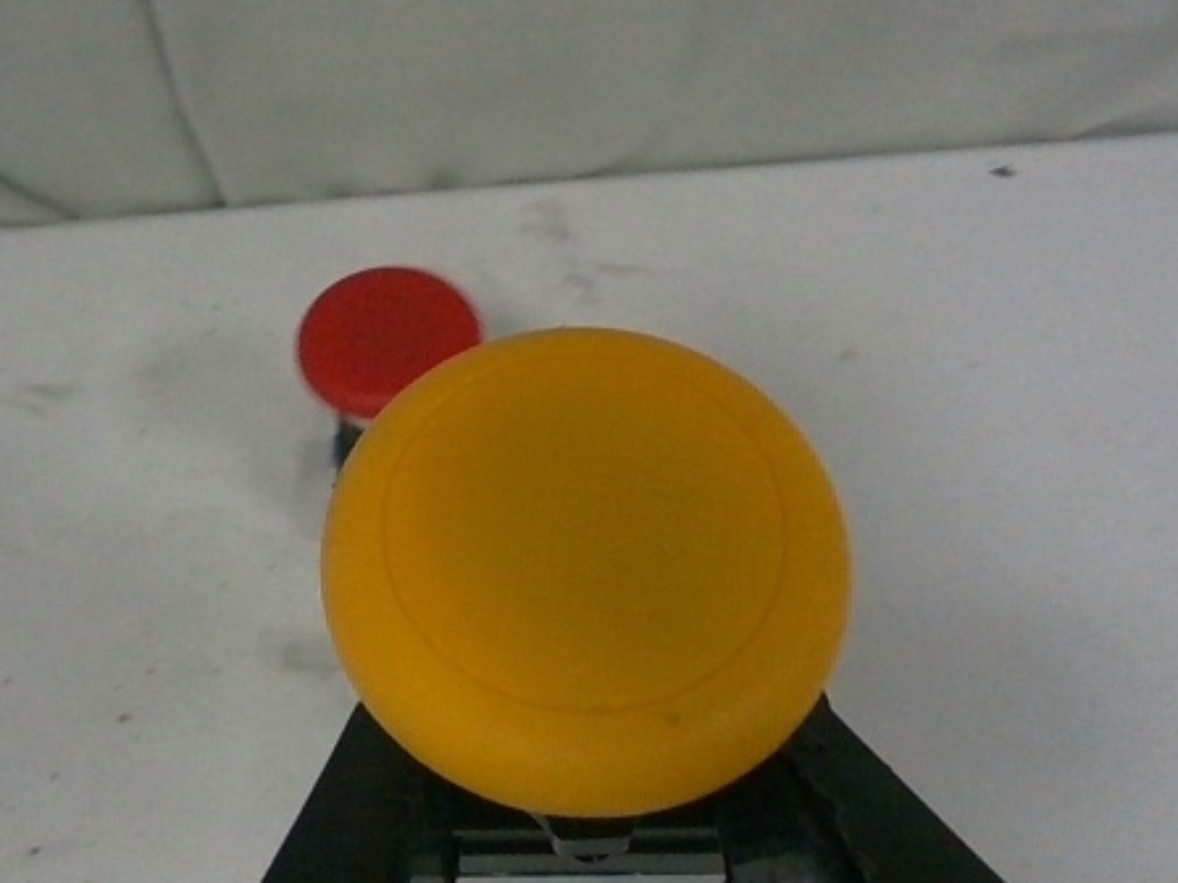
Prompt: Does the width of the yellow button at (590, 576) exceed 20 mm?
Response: Yes.

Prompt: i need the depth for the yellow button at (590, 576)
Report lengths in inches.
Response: 2.7 in.

